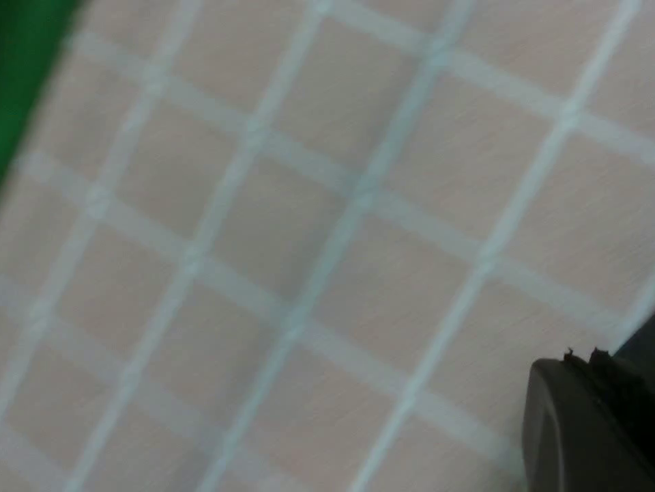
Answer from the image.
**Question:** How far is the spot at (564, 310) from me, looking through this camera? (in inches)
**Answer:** 6.1 inches

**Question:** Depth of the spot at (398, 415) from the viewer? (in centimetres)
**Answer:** 16.7 centimetres

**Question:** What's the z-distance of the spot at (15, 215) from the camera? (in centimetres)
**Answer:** 20.8 centimetres

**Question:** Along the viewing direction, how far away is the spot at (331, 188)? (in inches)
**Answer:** 6.9 inches

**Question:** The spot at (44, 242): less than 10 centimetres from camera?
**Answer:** no

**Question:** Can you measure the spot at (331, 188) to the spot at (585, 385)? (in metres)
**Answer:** 0.093 metres

